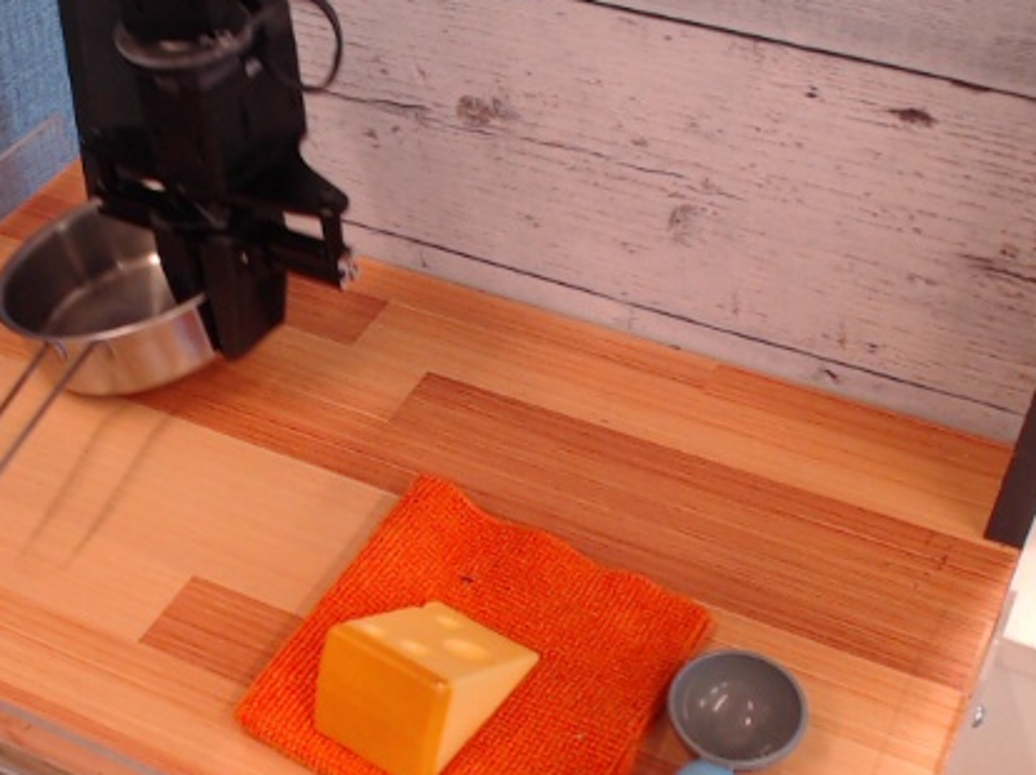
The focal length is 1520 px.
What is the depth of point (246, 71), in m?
0.454
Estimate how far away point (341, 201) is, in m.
0.456
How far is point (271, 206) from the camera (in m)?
0.460
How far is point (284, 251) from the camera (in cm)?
47.4
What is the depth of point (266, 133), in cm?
47.3
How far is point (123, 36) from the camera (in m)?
0.443
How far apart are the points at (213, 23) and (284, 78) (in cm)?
4.3
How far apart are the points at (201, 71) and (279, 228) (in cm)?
6.1
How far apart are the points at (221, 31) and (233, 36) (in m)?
0.005
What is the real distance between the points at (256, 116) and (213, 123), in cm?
2.0
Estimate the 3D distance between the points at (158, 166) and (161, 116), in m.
0.019
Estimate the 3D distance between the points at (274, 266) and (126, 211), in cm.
6.2
